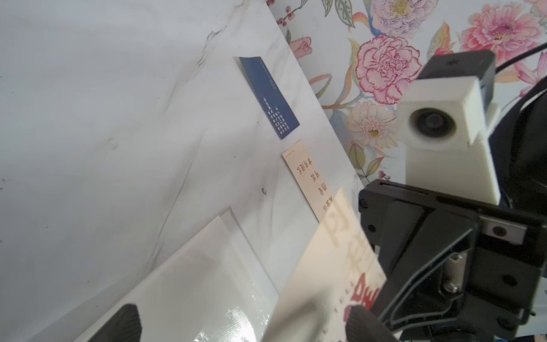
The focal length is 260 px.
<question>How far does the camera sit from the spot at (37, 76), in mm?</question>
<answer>180 mm</answer>
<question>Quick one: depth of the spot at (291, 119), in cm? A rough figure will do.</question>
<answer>49 cm</answer>
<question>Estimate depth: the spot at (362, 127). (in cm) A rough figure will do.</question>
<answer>69 cm</answer>
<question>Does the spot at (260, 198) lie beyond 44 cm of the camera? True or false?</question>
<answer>False</answer>
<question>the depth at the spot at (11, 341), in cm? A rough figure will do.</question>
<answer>12 cm</answer>
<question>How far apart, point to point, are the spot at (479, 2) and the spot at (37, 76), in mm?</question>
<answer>712 mm</answer>
